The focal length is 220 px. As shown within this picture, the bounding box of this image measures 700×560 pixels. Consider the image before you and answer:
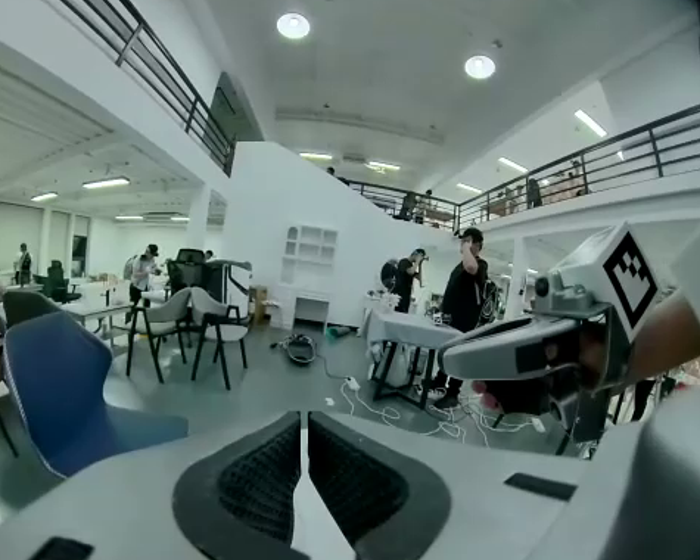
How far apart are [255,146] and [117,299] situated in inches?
167.84

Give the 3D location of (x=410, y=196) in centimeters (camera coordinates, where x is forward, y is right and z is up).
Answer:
(692.0, 191.8, 259.0)

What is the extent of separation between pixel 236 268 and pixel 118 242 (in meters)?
5.792

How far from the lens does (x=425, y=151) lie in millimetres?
7813

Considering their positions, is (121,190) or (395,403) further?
(121,190)

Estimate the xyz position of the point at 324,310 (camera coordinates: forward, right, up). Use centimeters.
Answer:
(464.6, -51.8, -63.5)

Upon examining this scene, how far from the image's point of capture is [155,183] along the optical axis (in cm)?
355.3

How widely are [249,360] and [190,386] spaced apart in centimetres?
88.5

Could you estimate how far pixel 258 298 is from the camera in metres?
3.850

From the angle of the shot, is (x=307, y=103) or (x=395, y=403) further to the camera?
(x=307, y=103)

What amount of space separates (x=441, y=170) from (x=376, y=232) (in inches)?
202.91

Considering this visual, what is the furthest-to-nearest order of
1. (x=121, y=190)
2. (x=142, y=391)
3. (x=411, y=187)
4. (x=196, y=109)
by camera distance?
(x=411, y=187) > (x=121, y=190) > (x=196, y=109) > (x=142, y=391)

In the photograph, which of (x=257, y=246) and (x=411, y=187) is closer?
(x=257, y=246)

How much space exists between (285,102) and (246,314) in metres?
6.720

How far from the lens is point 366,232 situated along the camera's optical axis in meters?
4.864

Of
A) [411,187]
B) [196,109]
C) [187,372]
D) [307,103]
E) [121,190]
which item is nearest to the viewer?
[187,372]

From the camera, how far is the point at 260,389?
1803 millimetres

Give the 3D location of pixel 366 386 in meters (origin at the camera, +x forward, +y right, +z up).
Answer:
(2.350, 0.213, -1.187)

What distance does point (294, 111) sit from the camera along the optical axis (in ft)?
20.869

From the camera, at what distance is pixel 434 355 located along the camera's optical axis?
195.3 cm

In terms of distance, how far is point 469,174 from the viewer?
27.395 feet

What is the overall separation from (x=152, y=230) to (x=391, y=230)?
23.118ft

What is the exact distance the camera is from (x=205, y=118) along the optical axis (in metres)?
3.201
